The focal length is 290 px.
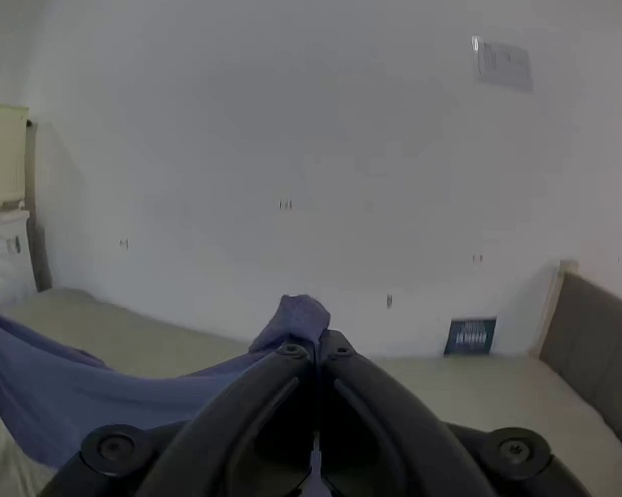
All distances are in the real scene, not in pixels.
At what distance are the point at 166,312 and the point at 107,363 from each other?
34.5cm

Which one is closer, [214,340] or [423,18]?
[423,18]

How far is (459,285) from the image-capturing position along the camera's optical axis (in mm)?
838

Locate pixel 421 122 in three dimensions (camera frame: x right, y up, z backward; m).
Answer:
(0.324, 0.360, -0.738)

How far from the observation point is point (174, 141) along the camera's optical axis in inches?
33.27

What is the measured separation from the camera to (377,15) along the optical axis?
0.668m

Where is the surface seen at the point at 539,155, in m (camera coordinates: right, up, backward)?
(0.742, 0.275, -0.701)

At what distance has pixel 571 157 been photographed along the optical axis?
68.0cm

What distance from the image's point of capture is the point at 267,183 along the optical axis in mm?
837

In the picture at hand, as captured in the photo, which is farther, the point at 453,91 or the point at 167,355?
the point at 167,355

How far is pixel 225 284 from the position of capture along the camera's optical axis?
3.057 feet

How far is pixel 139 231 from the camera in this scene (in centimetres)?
94.0

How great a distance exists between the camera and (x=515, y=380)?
0.668 meters

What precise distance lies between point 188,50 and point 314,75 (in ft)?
1.518

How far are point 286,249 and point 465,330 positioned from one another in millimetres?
661

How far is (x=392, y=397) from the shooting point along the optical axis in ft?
0.227

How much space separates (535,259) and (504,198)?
10.01 inches

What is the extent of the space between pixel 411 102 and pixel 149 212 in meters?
0.945

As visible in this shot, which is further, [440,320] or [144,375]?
[440,320]

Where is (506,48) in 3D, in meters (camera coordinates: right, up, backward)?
(0.644, 0.627, -0.628)

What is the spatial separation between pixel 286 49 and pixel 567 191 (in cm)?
105.5
